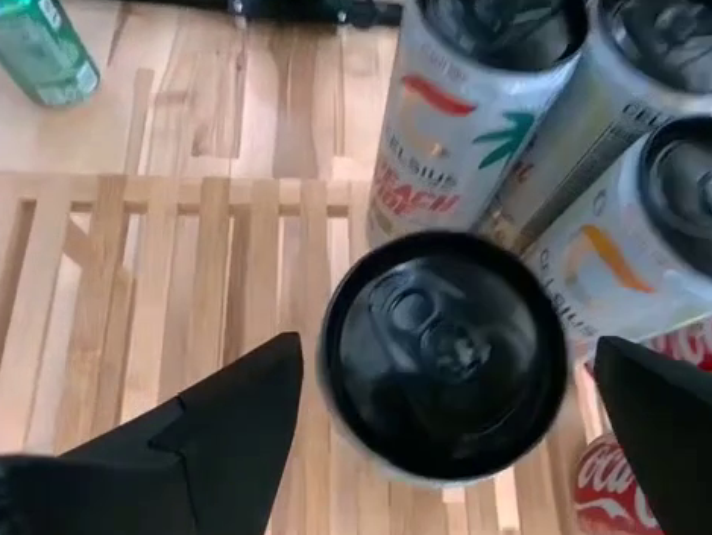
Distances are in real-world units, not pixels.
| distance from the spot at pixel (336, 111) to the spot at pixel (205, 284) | 11.9 inches |
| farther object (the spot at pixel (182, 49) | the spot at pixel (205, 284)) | the spot at pixel (182, 49) |
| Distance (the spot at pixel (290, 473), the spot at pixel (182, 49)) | 17.8 inches |
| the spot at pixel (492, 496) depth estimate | 9.3 inches |
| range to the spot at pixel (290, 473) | 9.3 inches |
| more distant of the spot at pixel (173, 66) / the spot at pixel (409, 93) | the spot at pixel (173, 66) |
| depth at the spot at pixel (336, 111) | 20.1 inches |
